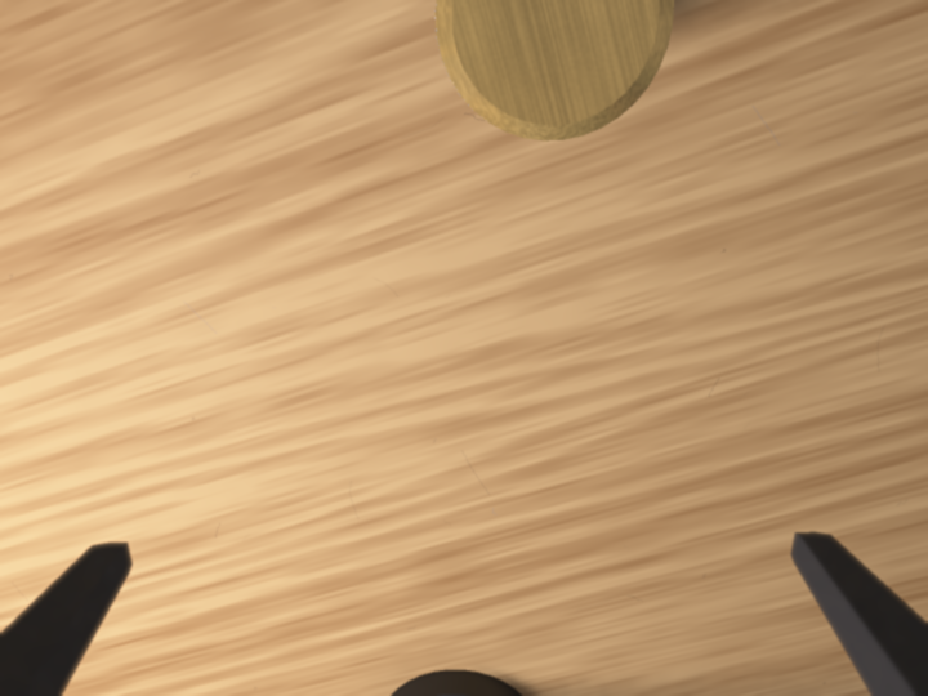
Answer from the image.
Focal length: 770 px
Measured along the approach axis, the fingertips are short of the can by 96 mm.
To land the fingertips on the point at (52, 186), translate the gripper 170 mm left, 3 mm up and 238 mm forward.
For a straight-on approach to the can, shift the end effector 21 mm right and 59 mm up.
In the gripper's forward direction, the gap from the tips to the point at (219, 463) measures 234 mm.
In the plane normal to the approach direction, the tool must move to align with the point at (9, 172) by 187 mm left and 9 mm up.
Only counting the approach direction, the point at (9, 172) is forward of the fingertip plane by 239 mm.
